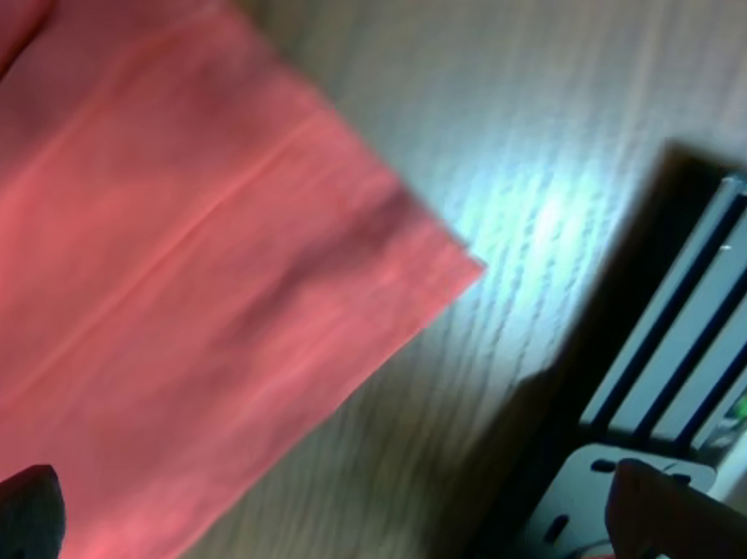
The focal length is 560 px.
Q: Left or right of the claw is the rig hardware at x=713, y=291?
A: right
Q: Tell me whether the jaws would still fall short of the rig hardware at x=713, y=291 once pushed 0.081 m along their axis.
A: yes
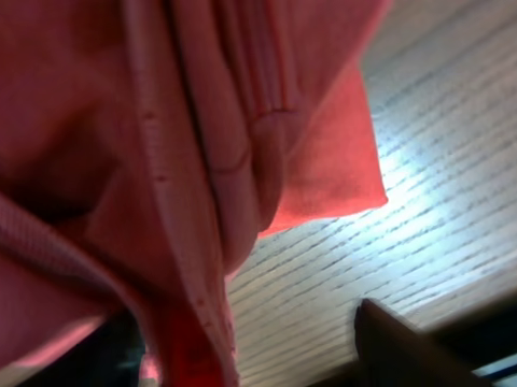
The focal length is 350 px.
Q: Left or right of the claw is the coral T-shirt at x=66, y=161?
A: left
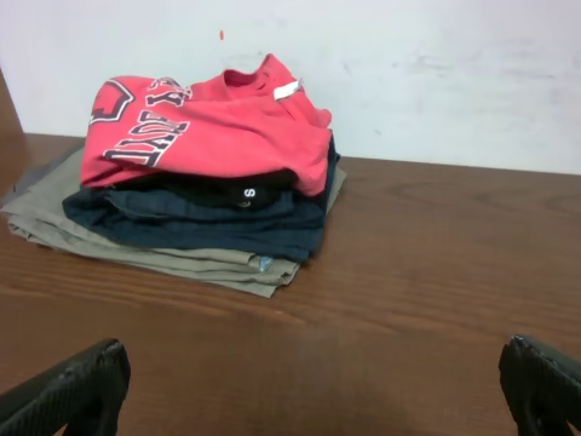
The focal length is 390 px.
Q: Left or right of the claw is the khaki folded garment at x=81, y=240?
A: left
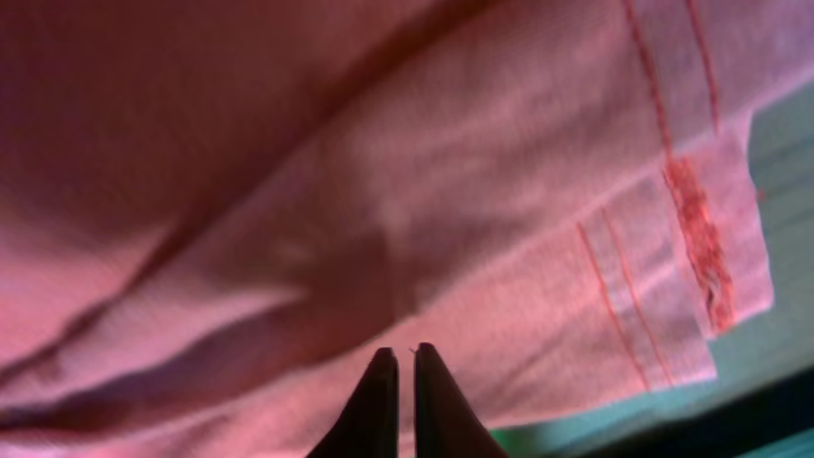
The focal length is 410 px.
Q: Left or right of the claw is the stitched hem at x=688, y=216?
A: right
